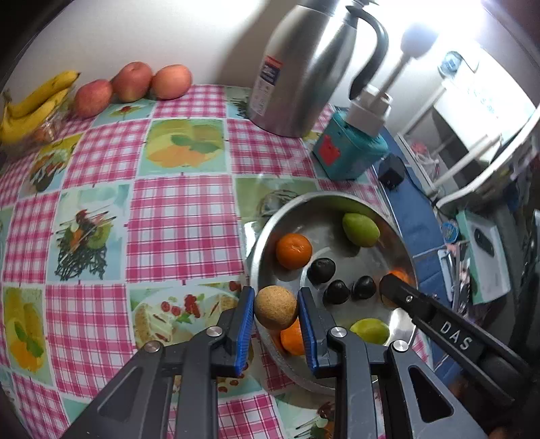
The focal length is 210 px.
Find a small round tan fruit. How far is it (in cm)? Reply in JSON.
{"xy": [276, 311], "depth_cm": 10.1}
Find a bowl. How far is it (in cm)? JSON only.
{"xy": [314, 215], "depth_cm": 24.4}
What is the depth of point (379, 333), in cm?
18.6
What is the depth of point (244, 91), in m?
0.34
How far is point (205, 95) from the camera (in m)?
0.30
